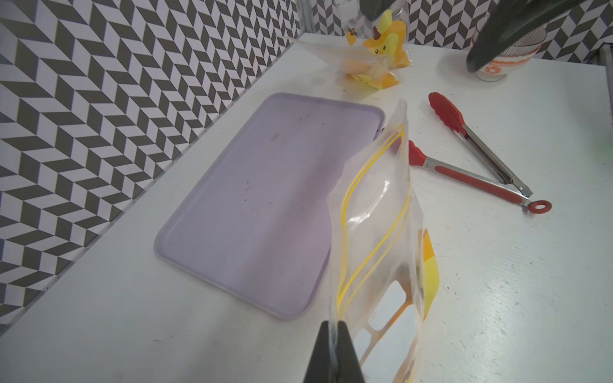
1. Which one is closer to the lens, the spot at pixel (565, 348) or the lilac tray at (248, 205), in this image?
the spot at pixel (565, 348)
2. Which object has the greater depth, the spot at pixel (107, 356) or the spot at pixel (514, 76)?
the spot at pixel (514, 76)
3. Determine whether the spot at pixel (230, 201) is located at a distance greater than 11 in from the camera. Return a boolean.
true
